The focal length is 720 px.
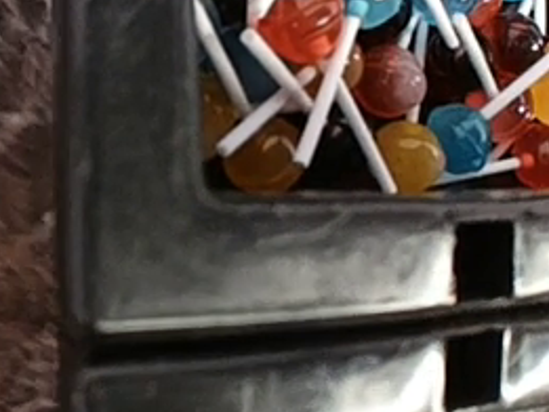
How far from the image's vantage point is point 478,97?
0.149 meters

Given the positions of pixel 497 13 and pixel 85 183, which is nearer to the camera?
pixel 85 183

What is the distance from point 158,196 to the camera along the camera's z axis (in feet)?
0.168

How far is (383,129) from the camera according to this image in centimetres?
13.6

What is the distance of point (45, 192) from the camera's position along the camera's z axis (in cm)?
14.2

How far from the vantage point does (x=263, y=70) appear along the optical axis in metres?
0.122

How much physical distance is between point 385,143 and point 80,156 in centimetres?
9.2

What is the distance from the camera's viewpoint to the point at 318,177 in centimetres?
13.2

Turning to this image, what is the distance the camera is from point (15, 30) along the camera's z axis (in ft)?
0.451

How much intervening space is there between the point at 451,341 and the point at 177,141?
0.097ft

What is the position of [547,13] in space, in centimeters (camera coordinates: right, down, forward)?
(6.8, -4.6, 16.5)

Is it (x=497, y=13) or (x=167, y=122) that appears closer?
(x=167, y=122)

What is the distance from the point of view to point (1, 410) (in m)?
0.137

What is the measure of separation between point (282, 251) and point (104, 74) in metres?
0.018

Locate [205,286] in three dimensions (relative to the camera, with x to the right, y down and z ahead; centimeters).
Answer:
(-0.5, 0.6, 5.1)

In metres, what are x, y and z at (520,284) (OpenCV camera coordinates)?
(0.022, 0.007, 0.063)

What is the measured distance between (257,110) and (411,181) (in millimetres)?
34

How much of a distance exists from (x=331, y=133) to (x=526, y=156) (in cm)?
4.9

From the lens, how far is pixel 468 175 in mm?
145
